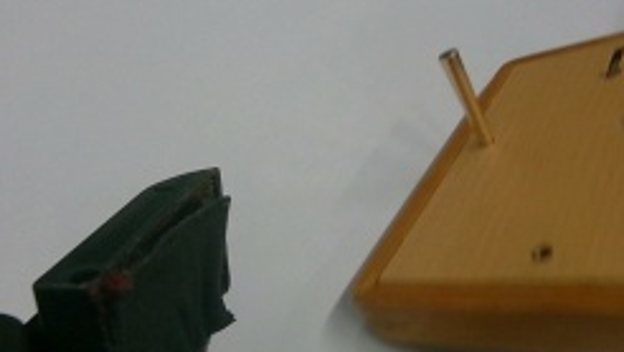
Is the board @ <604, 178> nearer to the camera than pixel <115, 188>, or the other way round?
the board @ <604, 178>
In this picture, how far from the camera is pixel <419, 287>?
16.4 centimeters
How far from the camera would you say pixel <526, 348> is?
14.8 centimeters
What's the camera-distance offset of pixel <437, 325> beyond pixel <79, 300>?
9.4 centimeters
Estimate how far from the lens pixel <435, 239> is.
18.0 centimeters
